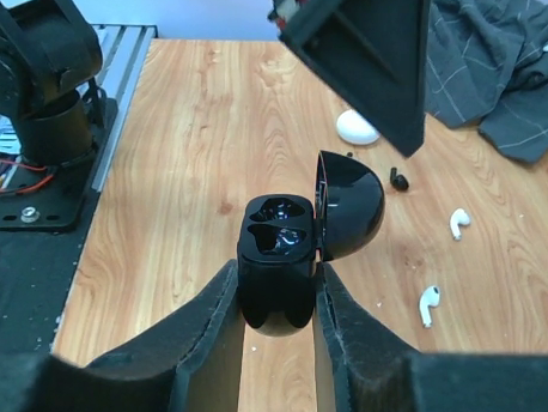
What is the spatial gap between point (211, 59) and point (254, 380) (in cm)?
45.4

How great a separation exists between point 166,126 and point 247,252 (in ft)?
1.405

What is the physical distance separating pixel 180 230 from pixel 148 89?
0.241m

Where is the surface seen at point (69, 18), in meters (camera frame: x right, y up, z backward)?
(-0.161, 0.148, -0.377)

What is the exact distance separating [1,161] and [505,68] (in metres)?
0.546

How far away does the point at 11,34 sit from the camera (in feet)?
1.119

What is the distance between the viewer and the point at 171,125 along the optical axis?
51.9cm

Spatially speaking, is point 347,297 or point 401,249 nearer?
point 347,297

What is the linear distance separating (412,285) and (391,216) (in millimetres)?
79

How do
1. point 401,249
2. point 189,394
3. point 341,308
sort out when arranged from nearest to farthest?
point 189,394
point 341,308
point 401,249

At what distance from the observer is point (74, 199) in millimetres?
420

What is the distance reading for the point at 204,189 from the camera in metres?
0.446

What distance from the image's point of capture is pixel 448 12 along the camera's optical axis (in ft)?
2.030

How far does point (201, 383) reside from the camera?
0.078 m

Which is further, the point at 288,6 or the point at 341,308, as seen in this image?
the point at 288,6

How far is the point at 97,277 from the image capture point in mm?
370

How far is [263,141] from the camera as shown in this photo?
50.3cm

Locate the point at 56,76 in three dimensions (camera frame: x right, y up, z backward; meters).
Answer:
(-0.168, 0.101, -0.369)

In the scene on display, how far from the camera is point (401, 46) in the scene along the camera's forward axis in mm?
204

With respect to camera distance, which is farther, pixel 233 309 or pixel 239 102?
pixel 239 102

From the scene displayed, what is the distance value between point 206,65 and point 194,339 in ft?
1.894

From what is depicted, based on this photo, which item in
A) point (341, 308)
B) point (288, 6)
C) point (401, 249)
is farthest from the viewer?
point (401, 249)

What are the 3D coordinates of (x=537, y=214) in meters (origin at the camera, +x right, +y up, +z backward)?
(0.254, -0.009, -0.432)
